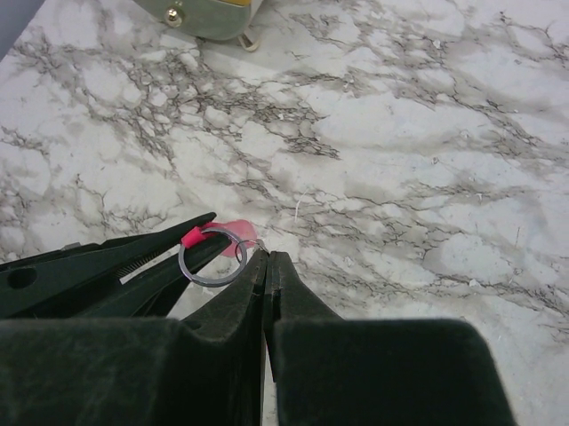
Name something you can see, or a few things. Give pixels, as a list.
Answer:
- ring (212,284)

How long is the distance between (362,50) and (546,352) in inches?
14.89

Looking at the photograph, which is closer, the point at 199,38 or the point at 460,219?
the point at 460,219

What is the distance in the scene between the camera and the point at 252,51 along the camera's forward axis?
0.458 metres

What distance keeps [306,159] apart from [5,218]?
1.329ft

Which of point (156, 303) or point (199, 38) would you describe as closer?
point (156, 303)

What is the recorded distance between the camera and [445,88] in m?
0.399

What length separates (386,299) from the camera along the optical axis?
352 millimetres

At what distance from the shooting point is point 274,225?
1.287ft

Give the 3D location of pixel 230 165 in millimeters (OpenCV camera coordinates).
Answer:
(-67, -59, 421)

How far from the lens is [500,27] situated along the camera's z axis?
40.7 cm

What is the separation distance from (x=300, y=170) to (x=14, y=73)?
0.476m

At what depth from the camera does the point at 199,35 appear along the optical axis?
17.76 inches

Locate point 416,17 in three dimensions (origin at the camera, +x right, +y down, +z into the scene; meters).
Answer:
(0.162, -0.246, 0.430)

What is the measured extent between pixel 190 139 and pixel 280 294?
0.382 m

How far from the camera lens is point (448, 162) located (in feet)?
1.235

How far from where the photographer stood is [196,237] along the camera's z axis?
6.32 inches

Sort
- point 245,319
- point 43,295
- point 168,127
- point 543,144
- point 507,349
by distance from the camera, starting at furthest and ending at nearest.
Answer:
point 168,127 → point 543,144 → point 507,349 → point 43,295 → point 245,319
